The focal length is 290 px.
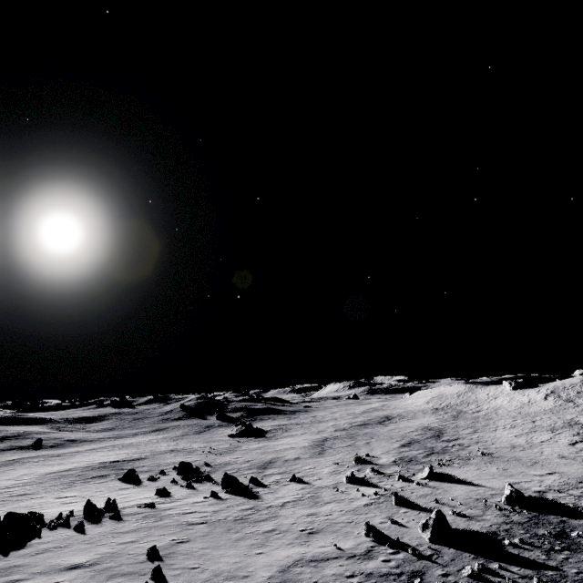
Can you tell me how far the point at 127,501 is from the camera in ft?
75.2

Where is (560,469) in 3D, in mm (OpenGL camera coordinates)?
(23288, -15407, -25219)

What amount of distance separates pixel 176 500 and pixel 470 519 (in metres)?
20.3

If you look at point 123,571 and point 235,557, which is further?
point 235,557

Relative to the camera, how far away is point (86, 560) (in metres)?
12.2

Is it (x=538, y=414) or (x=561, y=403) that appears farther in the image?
(x=561, y=403)

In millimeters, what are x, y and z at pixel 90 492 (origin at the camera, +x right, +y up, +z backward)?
(-18519, -18519, -26875)

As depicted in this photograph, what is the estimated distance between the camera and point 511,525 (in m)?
15.8

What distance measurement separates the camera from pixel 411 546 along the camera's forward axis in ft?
46.0

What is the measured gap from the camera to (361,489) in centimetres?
2320

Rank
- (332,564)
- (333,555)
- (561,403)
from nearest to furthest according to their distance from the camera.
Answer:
(332,564), (333,555), (561,403)

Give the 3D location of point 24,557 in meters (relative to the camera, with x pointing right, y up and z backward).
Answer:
(-11.58, -11.50, -12.62)

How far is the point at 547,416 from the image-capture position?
4806 centimetres

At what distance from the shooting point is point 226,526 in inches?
649

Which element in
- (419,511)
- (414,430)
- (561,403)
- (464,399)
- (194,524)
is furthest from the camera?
(464,399)

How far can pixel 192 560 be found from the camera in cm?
1229

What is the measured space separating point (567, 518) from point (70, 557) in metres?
25.1

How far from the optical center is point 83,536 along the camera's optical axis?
1505cm

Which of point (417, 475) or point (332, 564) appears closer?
point (332, 564)

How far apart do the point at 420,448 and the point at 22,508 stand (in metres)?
40.0

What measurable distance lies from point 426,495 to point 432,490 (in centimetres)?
123

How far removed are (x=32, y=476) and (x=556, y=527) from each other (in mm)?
50898

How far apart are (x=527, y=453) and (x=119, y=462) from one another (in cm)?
5144
